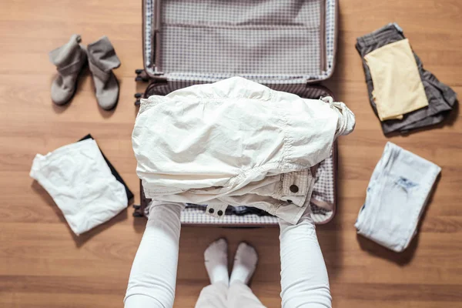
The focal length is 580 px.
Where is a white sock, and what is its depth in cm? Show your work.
Location: (217, 261)
Endpoints: (216, 240), (218, 281)
Span in the image = √((218 − 216)² + (281 − 240)²) = 41 px
True span ≈ 12.9 cm
Distance = focal length × true span / span in the image = 580 × 12.9 / 41 = 182.5 cm
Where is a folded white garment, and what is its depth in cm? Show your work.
Location: (396, 198)
Endpoints: (380, 244), (412, 153)
Span in the image = √((412 − 380)² + (244 − 153)²) = 96 px
True span ≈ 31.0 cm
Distance = focal length × true span / span in the image = 580 × 31.0 / 96 = 187.3 cm
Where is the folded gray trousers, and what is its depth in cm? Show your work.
Location: (429, 81)
Endpoints: (369, 33), (436, 123)
Span in the image = √((436 − 369)² + (123 − 33)²) = 112 px
True span ≈ 36.8 cm
Distance = focal length × true span / span in the image = 580 × 36.8 / 112 = 190.6 cm
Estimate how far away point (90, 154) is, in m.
1.85
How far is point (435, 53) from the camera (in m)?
1.94
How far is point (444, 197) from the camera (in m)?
1.90
